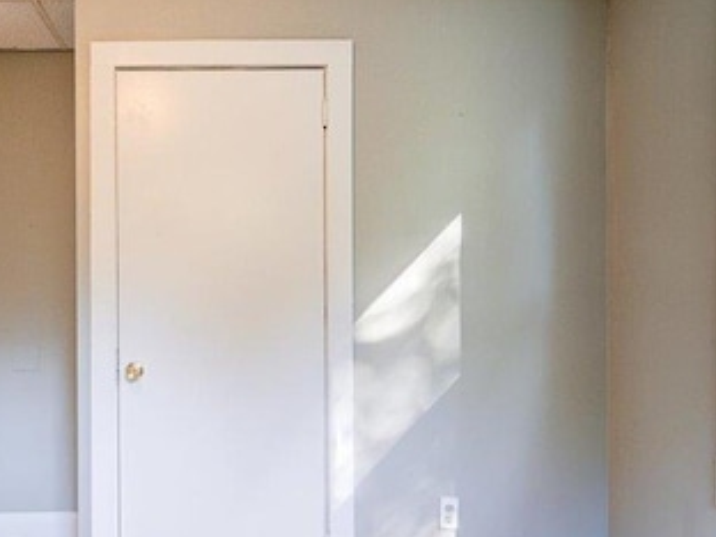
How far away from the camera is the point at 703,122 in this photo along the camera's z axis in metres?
2.21

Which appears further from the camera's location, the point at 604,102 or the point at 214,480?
the point at 604,102

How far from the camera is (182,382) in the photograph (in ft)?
7.29

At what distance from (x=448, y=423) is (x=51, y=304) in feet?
5.93

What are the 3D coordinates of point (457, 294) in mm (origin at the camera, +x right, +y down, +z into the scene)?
(329, 99, 2481)

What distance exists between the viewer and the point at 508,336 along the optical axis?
99.3 inches

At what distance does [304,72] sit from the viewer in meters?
2.37

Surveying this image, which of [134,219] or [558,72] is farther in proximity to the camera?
[558,72]

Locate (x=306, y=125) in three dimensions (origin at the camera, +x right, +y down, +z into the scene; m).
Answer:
(-0.20, -0.50, 2.36)

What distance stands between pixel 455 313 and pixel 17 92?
217 centimetres

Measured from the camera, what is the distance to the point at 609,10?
2.65 metres

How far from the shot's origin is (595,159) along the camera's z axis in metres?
2.62

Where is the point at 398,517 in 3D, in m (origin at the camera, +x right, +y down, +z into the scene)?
(0.12, 0.89, 2.38)

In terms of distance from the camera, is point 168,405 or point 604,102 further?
point 604,102

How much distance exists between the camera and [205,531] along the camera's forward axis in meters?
2.21

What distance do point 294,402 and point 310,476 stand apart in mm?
266

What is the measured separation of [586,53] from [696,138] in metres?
0.58

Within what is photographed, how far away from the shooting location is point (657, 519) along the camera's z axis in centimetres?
235

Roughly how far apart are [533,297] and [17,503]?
2.37 metres

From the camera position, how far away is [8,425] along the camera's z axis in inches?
108

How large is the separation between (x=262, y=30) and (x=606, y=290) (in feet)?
5.06
